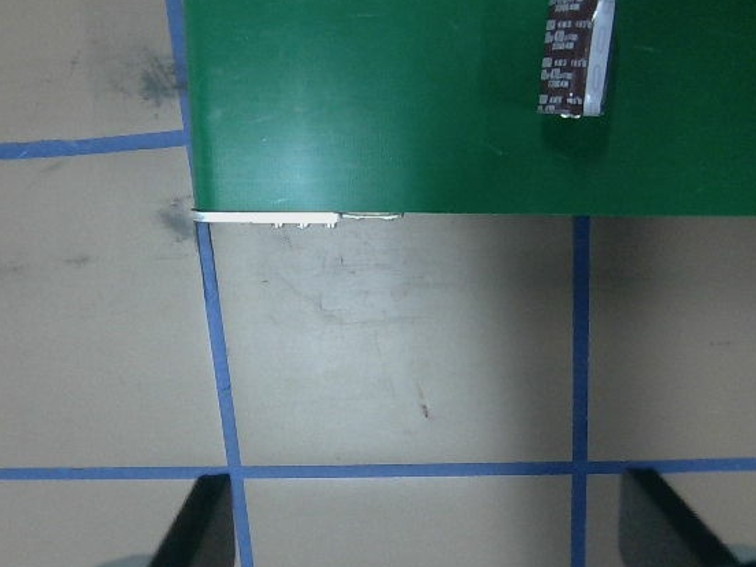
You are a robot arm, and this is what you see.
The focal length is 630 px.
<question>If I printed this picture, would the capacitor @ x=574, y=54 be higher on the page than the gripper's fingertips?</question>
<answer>Yes.</answer>
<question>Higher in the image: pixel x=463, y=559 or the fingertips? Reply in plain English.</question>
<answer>In the image, the fingertips appear higher than pixel x=463, y=559.</answer>
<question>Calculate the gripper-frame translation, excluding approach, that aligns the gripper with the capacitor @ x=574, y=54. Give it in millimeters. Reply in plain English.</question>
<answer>The alignment correction needed for the capacitor @ x=574, y=54 in the tool frame is 82 millimetres right and 138 millimetres up.</answer>
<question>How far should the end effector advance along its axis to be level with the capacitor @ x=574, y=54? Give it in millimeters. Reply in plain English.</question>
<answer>The capacitor @ x=574, y=54 lies ahead of the gripper tips, along the gripper axis, by 151 millimetres.</answer>
